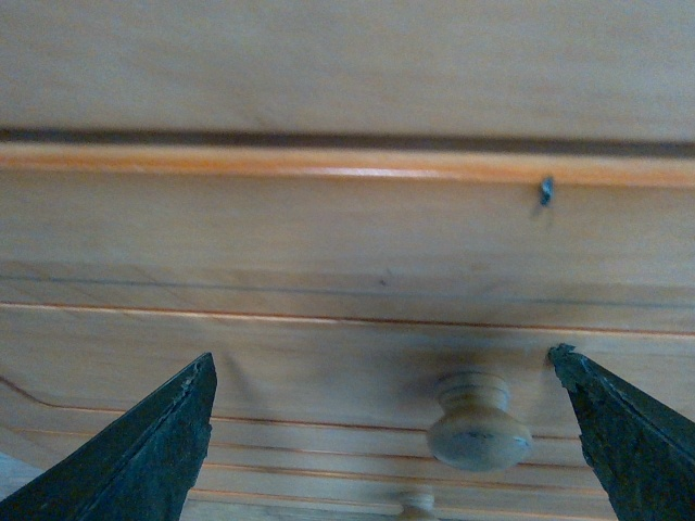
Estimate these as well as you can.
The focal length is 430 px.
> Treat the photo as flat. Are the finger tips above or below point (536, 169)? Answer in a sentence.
In the photo, the finger tips are below point (536, 169).
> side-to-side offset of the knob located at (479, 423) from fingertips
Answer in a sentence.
Measured sideways from the fingers, the position of the knob located at (479, 423) is 22 mm to the right.
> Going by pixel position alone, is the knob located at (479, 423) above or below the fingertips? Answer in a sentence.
In the picture, the knob located at (479, 423) is below the fingertips.
